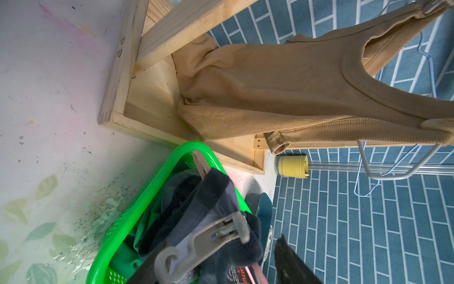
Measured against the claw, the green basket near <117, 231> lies left.
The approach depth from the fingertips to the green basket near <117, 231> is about 7 centimeters.
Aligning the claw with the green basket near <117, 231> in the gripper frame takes 13 centimeters left and 8 centimeters down.
